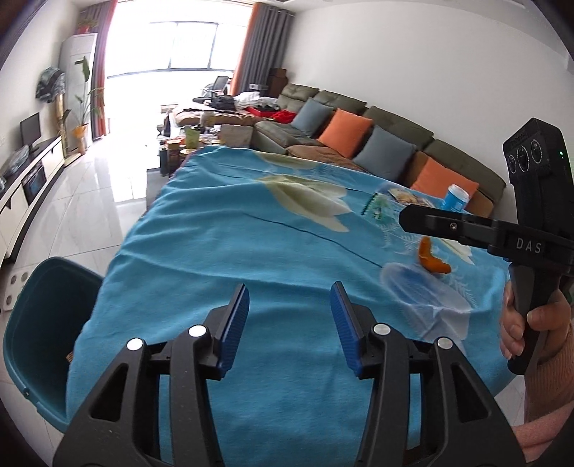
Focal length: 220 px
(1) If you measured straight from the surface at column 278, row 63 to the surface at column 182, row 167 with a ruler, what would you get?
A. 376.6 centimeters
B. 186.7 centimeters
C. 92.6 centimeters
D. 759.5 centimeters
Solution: A. 376.6 centimeters
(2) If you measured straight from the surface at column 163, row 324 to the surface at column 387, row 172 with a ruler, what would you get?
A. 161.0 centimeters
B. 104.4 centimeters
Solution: A. 161.0 centimeters
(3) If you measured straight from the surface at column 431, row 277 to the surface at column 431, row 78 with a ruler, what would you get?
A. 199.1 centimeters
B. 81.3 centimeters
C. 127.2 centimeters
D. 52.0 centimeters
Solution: A. 199.1 centimeters
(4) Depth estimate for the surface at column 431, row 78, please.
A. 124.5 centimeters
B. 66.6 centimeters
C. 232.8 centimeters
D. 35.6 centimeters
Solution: A. 124.5 centimeters
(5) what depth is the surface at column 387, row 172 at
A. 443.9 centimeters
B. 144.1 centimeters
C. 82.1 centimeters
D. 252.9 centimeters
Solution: B. 144.1 centimeters
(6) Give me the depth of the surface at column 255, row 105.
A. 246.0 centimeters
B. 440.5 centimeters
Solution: A. 246.0 centimeters
